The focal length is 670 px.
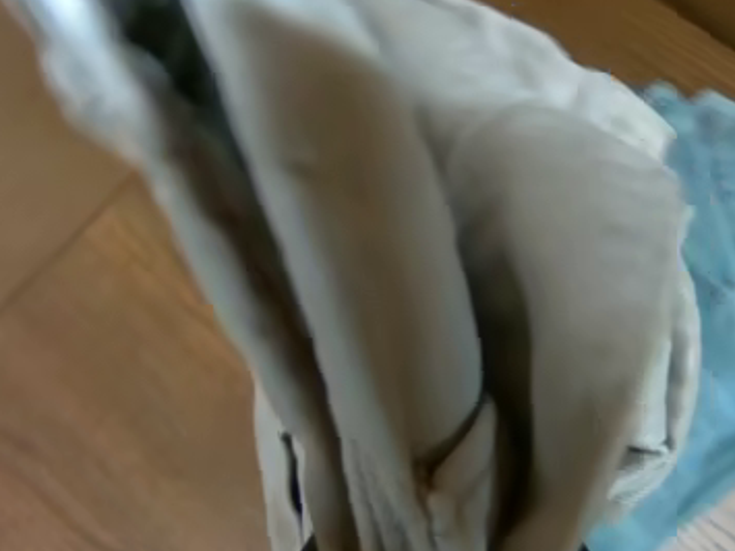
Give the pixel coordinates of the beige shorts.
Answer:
[466,288]

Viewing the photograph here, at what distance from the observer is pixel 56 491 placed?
1.539 feet

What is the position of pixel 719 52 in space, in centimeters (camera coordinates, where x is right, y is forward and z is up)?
(26.3, 46.9, 16.7)

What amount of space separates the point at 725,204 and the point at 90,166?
451 millimetres

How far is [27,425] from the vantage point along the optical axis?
1.586 ft

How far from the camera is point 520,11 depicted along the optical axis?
1.655 feet

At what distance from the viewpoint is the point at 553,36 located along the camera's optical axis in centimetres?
49.5

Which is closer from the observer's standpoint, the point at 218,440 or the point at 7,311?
the point at 218,440

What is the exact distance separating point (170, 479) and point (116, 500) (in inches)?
1.44

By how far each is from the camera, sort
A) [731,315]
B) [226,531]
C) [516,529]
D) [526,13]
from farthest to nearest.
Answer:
[526,13] → [226,531] → [731,315] → [516,529]

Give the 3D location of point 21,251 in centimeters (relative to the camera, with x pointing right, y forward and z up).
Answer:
(-24.7, 51.6, 1.8)

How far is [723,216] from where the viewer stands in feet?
1.307

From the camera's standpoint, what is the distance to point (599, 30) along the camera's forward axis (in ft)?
1.608

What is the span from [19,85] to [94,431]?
0.916 feet

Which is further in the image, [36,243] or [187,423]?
[36,243]

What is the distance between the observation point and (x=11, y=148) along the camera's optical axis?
0.540 metres

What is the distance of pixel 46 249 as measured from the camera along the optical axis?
514 mm

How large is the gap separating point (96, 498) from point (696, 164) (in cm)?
44.5
